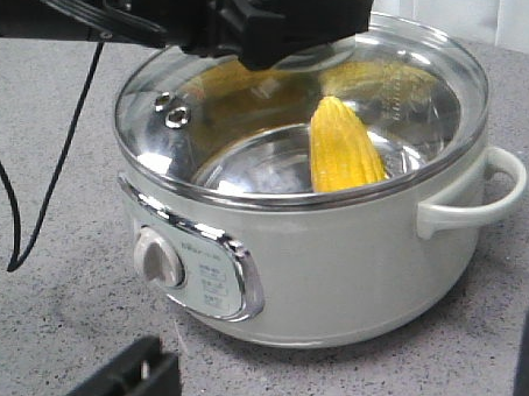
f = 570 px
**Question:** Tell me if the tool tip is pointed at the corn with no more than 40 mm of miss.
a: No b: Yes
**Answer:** b

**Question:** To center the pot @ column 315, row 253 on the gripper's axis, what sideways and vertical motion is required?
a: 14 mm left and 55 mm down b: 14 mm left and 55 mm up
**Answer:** a

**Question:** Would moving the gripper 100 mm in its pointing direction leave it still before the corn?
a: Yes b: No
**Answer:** a

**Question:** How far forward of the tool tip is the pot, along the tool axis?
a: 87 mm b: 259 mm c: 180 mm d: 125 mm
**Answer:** c

